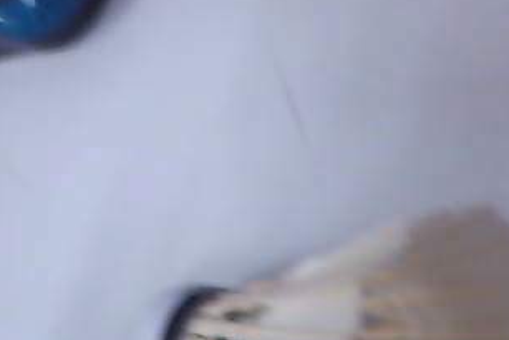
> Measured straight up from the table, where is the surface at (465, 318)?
Roughly 1.6 centimeters
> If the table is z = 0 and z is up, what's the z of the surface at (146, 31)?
Roughly 0.0 centimeters
